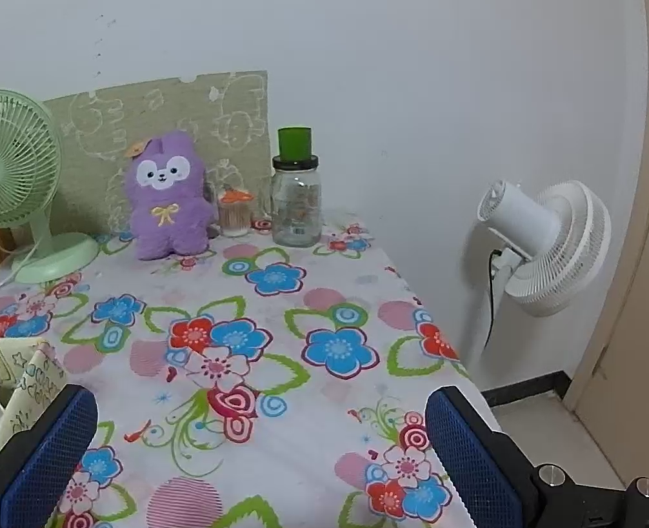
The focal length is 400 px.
distance camera the spot at 529,399
I need it in centimetres.
Answer: 128.3 cm
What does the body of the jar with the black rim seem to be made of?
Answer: Clear glass or plastic
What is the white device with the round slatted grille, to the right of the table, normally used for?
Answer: It is normally used to blow air around a room and keep people cool.
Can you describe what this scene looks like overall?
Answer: A table covered with a bright flowered cloth stands against a plain pale wall, with a purple plush toy, jars and a pale green fan at the back. Another fan, a white one, is to the right of the table. Two dark gripper fingers with blue pads reach in from the bottom of the view.
Quick check: how far is the purple plush toy at 170,195 from the white floor fan at 548,247, in centimetres?
Answer: 69.7 cm
